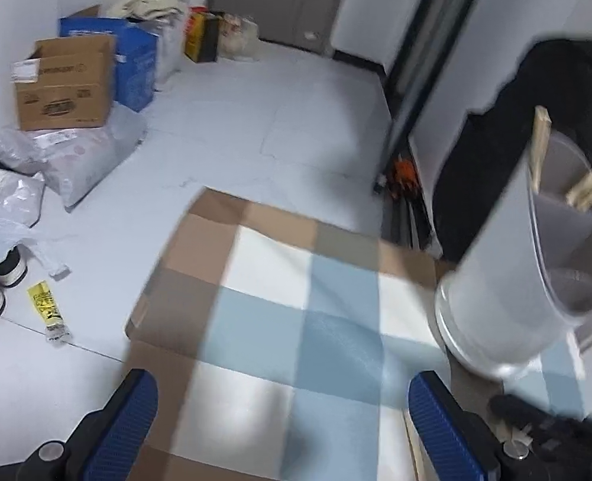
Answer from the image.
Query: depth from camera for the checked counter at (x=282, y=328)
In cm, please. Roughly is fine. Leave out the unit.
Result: 25
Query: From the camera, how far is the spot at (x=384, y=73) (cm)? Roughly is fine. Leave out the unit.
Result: 218
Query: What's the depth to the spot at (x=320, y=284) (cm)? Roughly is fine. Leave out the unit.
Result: 28
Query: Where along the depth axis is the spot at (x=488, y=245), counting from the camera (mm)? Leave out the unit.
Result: 236
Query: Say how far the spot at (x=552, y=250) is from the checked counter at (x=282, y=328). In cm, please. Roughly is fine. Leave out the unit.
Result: 22
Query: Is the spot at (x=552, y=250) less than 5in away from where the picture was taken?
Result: no
